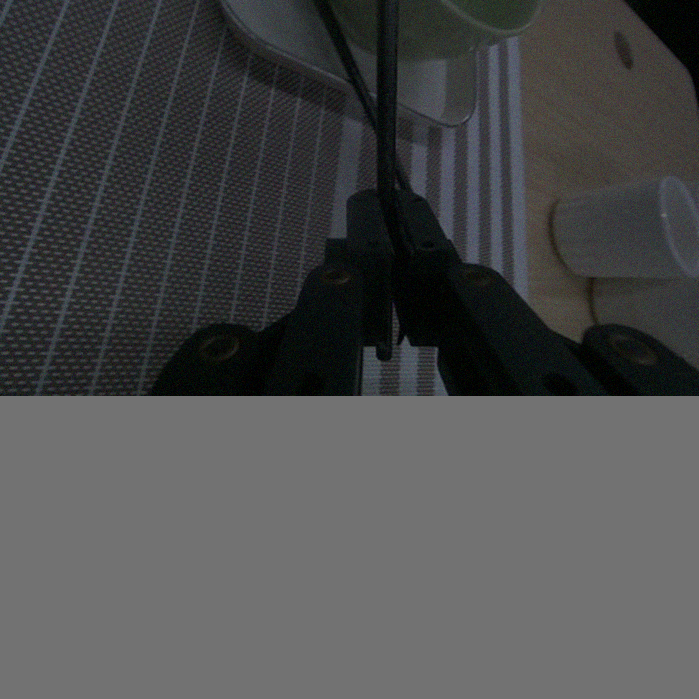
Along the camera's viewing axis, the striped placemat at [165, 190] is 0.130 m out.
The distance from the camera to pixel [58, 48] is 0.120 m.
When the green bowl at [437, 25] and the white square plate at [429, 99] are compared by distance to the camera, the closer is the green bowl.
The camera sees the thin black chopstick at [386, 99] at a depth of 0.093 m.
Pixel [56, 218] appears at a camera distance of 0.112 m.
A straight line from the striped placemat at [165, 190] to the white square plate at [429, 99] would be 0.151 m long.
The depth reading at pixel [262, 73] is 0.160 m.
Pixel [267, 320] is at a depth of 0.141 m.
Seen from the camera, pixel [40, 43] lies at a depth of 0.118 m.
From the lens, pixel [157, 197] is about 0.128 m away.
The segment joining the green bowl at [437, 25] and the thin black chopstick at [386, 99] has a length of 0.068 m.
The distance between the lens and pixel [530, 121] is 0.275 m.
